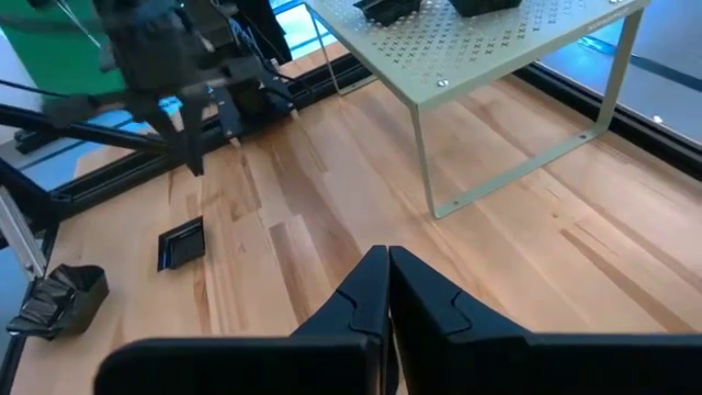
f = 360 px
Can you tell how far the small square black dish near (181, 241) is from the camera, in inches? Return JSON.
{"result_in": 17.7}
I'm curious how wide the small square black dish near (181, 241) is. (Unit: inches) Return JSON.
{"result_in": 2.3}
